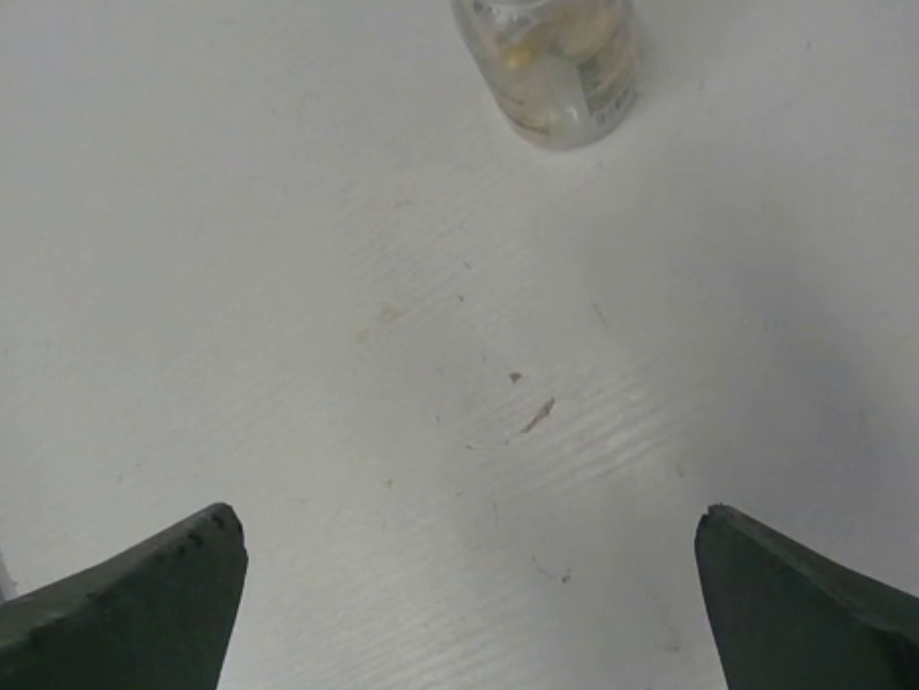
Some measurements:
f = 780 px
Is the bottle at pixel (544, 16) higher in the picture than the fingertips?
Yes.

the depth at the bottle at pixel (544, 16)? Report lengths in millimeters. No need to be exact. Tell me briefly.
About 199 mm.

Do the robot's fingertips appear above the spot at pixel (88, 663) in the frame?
Yes.

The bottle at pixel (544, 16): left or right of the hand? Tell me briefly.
From what I can see, right.

